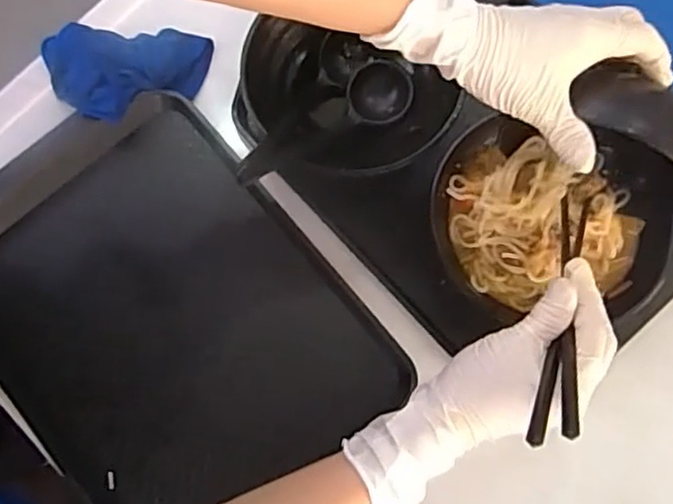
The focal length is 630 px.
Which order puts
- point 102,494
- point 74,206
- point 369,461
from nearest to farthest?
1. point 369,461
2. point 102,494
3. point 74,206

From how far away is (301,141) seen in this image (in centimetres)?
55.0

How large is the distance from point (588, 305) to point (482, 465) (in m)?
0.238

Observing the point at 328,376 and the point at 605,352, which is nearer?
the point at 605,352

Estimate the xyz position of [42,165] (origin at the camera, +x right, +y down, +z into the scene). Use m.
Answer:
(-0.287, -0.085, 0.596)

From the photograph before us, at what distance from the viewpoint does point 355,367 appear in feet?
1.861

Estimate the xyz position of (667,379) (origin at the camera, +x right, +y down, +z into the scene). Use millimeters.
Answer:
(286, 112, 574)

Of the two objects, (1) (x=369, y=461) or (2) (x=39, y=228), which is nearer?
(1) (x=369, y=461)

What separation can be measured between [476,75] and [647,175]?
205 mm

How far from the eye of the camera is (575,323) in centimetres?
38.0

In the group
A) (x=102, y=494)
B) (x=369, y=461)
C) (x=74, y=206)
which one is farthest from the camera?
(x=74, y=206)

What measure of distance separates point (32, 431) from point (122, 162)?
0.875ft

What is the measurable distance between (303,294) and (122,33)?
0.315 metres

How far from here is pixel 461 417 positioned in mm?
369

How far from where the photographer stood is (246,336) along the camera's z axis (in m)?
0.586

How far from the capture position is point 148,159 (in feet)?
1.991

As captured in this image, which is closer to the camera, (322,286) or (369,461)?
(369,461)

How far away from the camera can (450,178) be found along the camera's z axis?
21.71 inches

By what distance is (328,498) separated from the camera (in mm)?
354

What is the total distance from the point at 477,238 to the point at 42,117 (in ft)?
1.492

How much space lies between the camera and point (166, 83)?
0.606 meters

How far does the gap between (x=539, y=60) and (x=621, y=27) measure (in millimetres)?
55

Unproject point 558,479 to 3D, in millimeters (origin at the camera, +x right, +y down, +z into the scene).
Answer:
(193, 199, 563)
